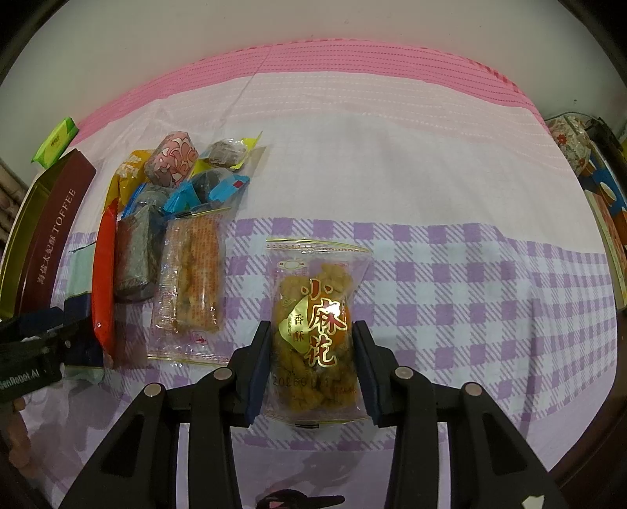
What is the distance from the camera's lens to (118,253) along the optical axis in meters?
0.117

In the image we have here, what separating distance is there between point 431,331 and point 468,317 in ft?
0.080

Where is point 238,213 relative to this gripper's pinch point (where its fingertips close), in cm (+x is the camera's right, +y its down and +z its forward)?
(-4.6, -6.9, 1.4)

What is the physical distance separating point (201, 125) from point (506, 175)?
285 mm

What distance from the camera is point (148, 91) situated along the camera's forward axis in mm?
272

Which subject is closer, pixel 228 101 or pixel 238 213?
pixel 238 213

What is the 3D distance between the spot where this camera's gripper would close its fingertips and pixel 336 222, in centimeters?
6.2

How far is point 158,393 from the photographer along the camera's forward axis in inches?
2.40

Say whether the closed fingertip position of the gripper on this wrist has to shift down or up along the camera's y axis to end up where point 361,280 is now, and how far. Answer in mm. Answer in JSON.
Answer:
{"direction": "up", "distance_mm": 29}

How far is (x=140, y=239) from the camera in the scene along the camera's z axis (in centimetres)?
11.8

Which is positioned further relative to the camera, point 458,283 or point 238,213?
point 238,213

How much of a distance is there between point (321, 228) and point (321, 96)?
0.153m

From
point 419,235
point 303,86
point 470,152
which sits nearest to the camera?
point 419,235

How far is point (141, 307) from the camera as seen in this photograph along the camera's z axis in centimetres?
12.5

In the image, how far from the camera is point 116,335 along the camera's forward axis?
120 millimetres

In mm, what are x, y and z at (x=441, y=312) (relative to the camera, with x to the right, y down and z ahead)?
(68, 25, 112)

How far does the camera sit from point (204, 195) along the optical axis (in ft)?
0.418

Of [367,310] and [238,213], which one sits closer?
[367,310]

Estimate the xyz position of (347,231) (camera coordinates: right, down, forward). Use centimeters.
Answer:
(2.0, -1.9, 13.4)

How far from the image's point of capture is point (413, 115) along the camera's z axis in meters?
0.175

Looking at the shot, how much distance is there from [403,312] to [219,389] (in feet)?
0.302

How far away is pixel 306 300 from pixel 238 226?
0.067 metres

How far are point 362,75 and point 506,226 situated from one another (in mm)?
222

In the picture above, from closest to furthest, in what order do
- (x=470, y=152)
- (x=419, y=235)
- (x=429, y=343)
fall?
(x=429, y=343) → (x=419, y=235) → (x=470, y=152)

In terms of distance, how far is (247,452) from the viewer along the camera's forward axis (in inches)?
3.64

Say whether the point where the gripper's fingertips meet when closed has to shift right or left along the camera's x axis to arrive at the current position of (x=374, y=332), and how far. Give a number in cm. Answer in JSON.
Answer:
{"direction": "right", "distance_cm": 3.0}

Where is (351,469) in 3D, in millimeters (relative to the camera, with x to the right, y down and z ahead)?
(20, 102, 87)
